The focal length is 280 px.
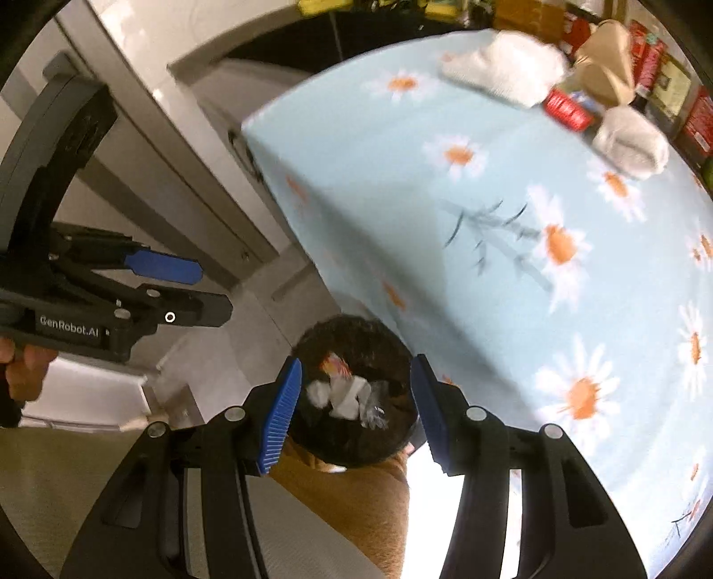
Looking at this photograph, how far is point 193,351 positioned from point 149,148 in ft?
3.034

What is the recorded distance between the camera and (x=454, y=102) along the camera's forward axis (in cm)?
15.7

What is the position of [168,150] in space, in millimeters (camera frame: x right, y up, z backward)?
(-479, 375, -514)

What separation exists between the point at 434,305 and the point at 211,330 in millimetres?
1219

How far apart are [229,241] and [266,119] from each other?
2.711ft

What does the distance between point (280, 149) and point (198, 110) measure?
0.584 metres

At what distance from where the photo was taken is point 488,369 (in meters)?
0.105

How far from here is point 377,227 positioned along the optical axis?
0.129 m

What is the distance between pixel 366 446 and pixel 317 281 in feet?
2.472

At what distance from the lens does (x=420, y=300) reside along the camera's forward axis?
12.7 centimetres

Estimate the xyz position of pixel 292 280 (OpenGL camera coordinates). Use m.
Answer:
(-0.251, 0.063, -1.111)

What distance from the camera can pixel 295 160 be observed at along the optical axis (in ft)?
0.515

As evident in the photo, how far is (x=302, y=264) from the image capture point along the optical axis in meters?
1.125

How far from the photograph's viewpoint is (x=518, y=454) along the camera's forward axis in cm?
6.0

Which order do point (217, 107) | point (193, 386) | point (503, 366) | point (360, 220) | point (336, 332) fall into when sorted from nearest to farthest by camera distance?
1. point (503, 366)
2. point (360, 220)
3. point (217, 107)
4. point (336, 332)
5. point (193, 386)

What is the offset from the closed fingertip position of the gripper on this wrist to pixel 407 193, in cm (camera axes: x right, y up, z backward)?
(2.7, 8.9, -0.3)

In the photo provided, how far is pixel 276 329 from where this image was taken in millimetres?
1060

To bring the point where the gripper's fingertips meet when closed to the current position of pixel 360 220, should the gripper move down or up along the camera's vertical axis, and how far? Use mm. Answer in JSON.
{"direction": "up", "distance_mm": 73}

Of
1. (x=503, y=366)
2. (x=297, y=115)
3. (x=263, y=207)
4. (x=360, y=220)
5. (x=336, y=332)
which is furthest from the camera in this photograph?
(x=263, y=207)

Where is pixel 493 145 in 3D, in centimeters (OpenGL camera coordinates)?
(8.7, 9.4, -13.6)

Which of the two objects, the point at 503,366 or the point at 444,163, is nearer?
the point at 503,366

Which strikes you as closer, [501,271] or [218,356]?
[501,271]

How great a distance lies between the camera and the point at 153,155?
1.618 feet

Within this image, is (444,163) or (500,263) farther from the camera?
(444,163)

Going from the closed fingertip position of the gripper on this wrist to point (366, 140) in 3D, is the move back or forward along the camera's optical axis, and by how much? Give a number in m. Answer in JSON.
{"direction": "forward", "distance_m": 0.023}

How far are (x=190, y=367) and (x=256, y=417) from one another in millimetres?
1271

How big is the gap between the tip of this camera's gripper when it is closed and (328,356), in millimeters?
388
